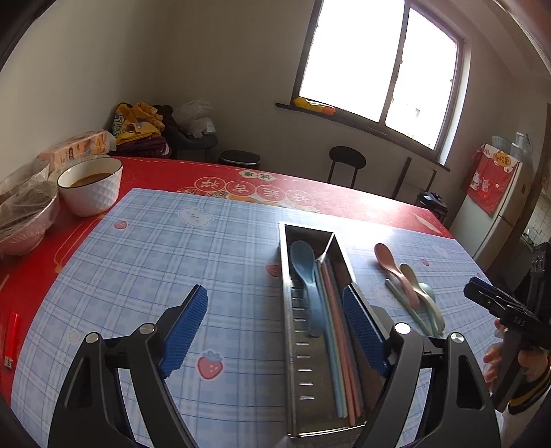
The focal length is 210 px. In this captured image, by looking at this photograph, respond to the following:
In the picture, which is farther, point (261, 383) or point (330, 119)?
point (330, 119)

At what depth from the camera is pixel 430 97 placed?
3.750 ft

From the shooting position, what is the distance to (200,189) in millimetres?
443

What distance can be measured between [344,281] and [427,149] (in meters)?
1.818

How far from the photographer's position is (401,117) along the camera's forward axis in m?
1.269

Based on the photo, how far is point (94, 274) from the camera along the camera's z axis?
0.661ft

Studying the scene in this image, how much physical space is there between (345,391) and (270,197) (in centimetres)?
40.5

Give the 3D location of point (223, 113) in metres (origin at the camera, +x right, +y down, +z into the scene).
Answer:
(-0.295, -0.680, 1.095)

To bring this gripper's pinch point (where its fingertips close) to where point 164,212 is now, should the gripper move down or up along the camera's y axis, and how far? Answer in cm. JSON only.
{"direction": "up", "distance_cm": 6.5}

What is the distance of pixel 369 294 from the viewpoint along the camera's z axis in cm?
28.5

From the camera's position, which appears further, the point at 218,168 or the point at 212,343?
the point at 218,168

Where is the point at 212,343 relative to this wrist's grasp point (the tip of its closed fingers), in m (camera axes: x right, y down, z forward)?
(-0.061, 0.080, 0.055)

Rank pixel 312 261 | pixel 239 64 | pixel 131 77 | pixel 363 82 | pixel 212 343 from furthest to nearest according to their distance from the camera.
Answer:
pixel 363 82
pixel 239 64
pixel 131 77
pixel 312 261
pixel 212 343

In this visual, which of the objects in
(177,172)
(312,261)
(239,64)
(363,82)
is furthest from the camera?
(363,82)

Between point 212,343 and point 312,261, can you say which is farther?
point 312,261

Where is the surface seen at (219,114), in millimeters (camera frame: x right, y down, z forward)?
(-322, -678, 1094)

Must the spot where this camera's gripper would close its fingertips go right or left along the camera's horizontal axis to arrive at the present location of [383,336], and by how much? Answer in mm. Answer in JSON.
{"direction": "right", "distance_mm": 43}

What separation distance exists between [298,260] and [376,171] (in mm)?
1357

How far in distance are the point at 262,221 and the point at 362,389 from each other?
1.030 feet

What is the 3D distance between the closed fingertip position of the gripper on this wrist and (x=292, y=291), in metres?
0.145

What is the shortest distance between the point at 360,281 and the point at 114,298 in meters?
0.344

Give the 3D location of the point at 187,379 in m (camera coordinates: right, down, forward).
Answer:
(-0.079, 0.137, 0.147)

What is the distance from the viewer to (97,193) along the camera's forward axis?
0.868 feet

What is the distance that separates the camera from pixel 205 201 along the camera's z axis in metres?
0.405

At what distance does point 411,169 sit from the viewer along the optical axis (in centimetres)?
136.0

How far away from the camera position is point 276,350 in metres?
0.194

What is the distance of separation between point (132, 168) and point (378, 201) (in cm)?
75.0
